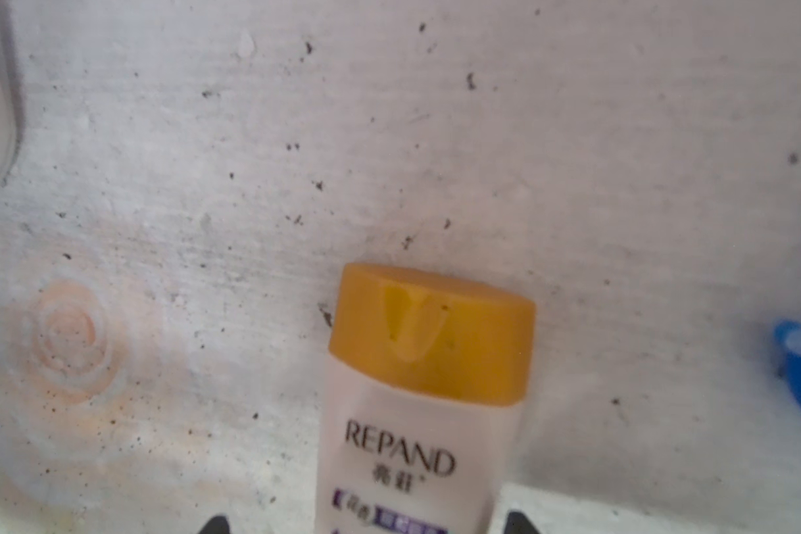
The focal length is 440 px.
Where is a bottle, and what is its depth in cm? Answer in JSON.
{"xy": [431, 343], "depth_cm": 9.0}
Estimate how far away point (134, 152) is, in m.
0.12
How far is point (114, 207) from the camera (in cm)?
13.0
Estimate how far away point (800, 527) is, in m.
0.10
